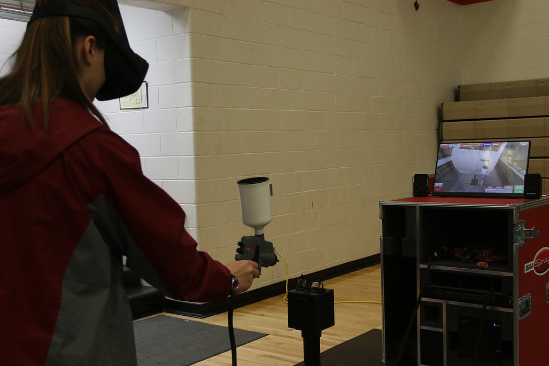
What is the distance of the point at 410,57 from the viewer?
23.0 ft

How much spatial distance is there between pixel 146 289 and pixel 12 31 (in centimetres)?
273

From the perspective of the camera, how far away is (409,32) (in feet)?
22.9

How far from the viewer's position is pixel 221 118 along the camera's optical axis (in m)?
4.69

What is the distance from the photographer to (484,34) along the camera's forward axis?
800 centimetres

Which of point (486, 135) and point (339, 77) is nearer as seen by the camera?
point (339, 77)

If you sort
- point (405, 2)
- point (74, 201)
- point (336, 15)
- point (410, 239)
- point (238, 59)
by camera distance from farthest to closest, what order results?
point (405, 2)
point (336, 15)
point (238, 59)
point (410, 239)
point (74, 201)

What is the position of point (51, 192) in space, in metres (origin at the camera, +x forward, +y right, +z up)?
(1.17, -0.42, -0.02)

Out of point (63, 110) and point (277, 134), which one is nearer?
point (63, 110)

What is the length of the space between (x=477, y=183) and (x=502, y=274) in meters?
0.47

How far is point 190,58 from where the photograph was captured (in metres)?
4.46

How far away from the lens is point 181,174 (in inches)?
180

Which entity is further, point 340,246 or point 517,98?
point 517,98

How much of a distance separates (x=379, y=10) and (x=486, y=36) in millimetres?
2222

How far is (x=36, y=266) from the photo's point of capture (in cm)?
117

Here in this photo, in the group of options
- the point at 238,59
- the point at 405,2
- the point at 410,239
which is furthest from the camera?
the point at 405,2

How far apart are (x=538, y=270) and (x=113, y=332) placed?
2.07 metres

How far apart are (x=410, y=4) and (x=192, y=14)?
3.37 m

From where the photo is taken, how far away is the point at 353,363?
3.44 metres

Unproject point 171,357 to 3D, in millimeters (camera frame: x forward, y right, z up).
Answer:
(3714, -614, -1045)

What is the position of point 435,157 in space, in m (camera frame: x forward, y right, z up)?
(7.59, 1.97, 0.31)

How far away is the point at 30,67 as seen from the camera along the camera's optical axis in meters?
1.24

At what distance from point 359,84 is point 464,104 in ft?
6.05
